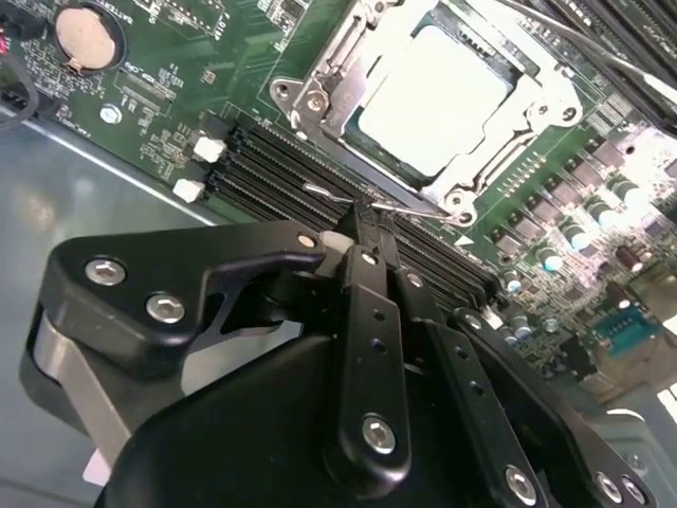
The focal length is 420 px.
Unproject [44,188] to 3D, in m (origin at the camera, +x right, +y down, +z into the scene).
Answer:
(-0.120, -0.026, 0.171)

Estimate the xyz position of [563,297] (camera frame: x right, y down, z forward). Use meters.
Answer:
(0.114, 0.023, 0.209)

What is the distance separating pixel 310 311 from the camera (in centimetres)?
11.3

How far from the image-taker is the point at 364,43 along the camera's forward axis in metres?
0.142

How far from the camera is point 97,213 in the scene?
174 millimetres

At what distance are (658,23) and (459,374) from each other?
14.2 cm

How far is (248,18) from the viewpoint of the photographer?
0.145 metres

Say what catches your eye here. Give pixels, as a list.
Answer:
- thin wire lever [349,200]

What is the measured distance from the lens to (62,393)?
0.243 feet

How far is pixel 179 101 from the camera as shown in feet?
0.530

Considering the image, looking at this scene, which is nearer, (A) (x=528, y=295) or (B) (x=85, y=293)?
(B) (x=85, y=293)

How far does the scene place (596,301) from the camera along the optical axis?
0.210 meters

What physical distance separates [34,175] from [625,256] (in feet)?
0.836

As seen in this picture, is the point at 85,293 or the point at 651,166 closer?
the point at 85,293

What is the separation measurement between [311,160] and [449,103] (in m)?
0.057

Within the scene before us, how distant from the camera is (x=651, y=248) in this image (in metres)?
0.191

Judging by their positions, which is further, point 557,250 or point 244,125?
point 557,250

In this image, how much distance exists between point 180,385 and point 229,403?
0.039 feet
